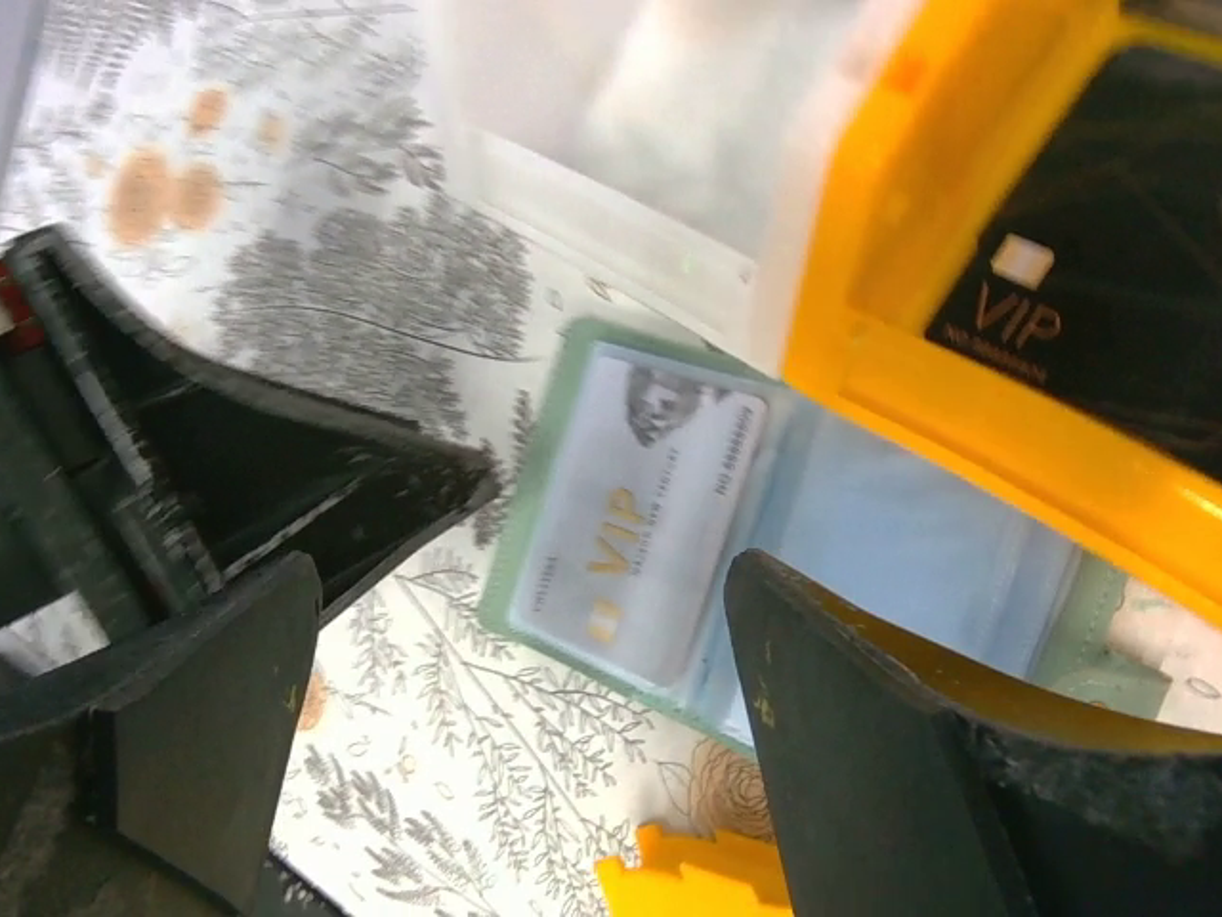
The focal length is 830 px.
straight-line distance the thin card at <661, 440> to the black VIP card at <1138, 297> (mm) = 118
